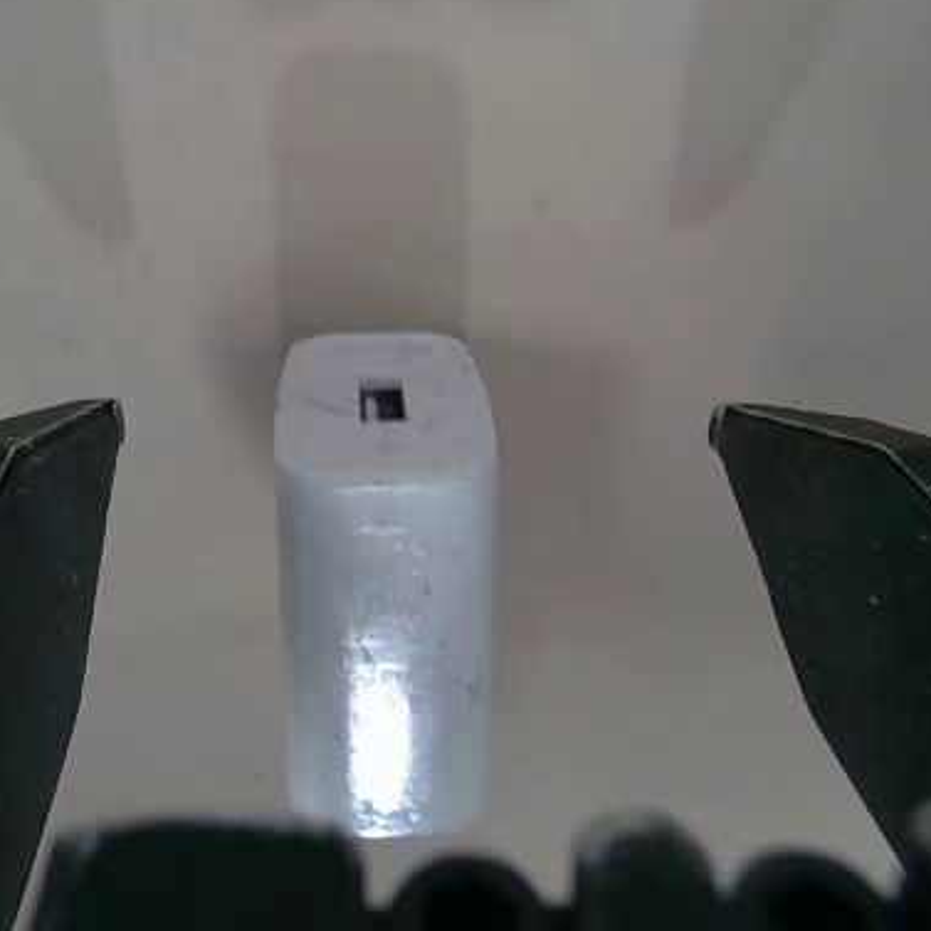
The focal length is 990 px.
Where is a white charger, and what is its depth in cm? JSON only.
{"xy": [386, 574], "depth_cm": 9.9}
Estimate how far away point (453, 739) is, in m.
0.107
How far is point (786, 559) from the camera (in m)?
0.091
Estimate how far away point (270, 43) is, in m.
0.118
